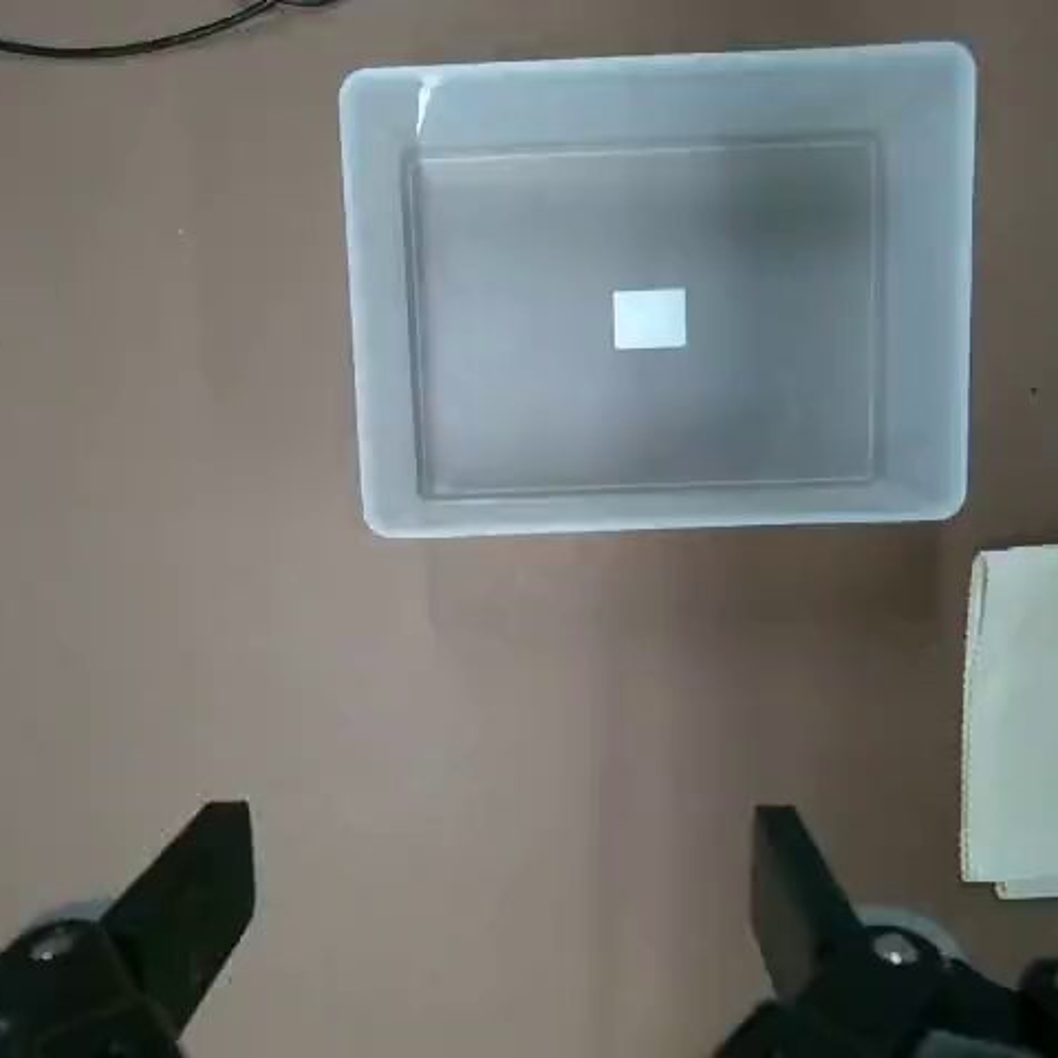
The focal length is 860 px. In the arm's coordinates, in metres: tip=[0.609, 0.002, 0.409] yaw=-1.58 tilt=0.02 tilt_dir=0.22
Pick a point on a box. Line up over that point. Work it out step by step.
Box: at (660, 289)
Going straight down, the gripper lands at: (553, 551)
Offset right in the image ≈ 0.068 m
Offset up in the image ≈ 0.168 m
Image right, in the arm's axes = (cos(yaw), sin(yaw)) = (cos(-1.58), sin(-1.58)) = (-0.009, -1.000)
Image up, in the arm's axes = (-sin(yaw), cos(yaw)) = (1.000, -0.009)
Move = offset right · image right + offset up · image up = 0.068 · (-0.009, -1.000) + 0.168 · (1.000, -0.009) = (0.167, -0.070) m
Target = tip + move = (0.609, 0.002) + (0.167, -0.070) = (0.776, -0.068) m
Distance to move = √(0.167² + (-0.070)²) = 0.181 m
Lined up before the move (within 0.02 m)? 0.181 ≥ 0.02, so no
